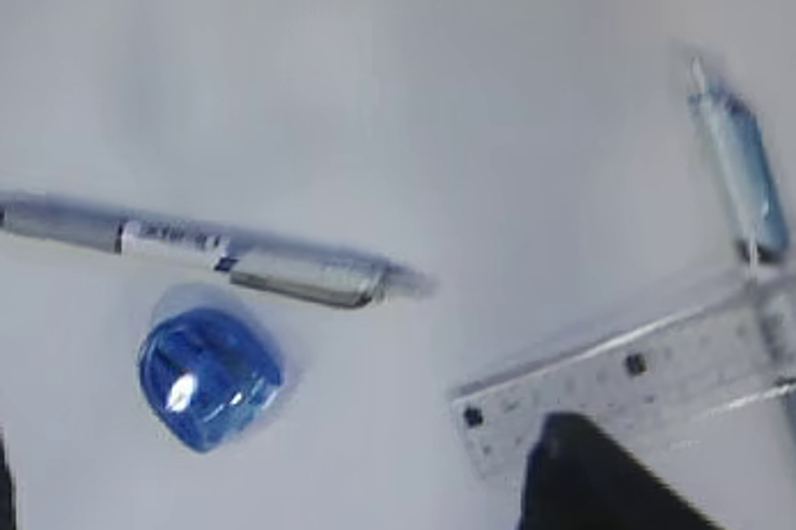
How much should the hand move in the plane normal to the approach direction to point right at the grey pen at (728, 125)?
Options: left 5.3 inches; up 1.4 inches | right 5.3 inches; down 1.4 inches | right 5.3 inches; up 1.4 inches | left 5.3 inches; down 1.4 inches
right 5.3 inches; down 1.4 inches

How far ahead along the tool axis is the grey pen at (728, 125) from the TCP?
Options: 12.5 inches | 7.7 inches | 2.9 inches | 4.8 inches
7.7 inches

